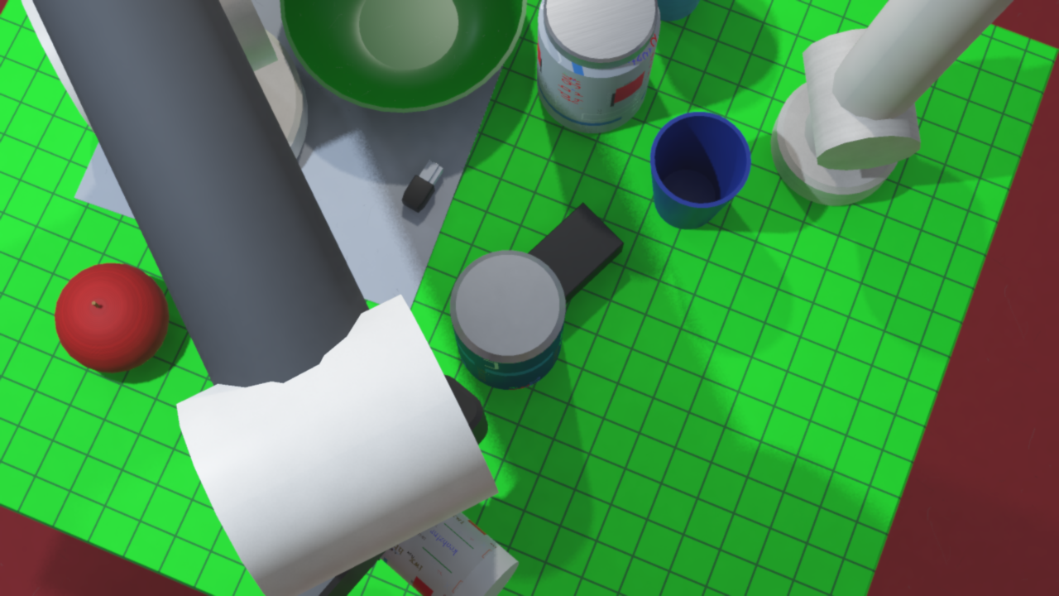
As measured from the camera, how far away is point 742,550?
1002 mm

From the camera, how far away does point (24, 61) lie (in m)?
1.082

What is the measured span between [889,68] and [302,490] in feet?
1.448

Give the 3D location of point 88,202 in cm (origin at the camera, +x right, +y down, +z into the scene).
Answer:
(-31.8, -6.9, 105.6)

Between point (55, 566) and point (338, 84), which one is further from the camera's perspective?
point (55, 566)

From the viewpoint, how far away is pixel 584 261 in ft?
3.353

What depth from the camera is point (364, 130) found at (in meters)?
1.069

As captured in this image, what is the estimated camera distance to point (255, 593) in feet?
3.263

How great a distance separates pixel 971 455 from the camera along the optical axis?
6.447 ft

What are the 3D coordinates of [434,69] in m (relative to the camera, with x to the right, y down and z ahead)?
(-0.070, -0.168, 1.075)

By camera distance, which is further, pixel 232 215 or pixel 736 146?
pixel 736 146

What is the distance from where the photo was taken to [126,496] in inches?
39.73

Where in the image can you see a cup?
(697, 168)

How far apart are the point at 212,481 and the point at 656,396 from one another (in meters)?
0.436

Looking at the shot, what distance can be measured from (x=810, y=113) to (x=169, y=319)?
1.558ft

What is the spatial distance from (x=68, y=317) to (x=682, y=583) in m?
0.451

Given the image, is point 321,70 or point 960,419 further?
point 960,419

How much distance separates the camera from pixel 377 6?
1087 millimetres

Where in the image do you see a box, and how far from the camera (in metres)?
(578,249), 1.024 metres
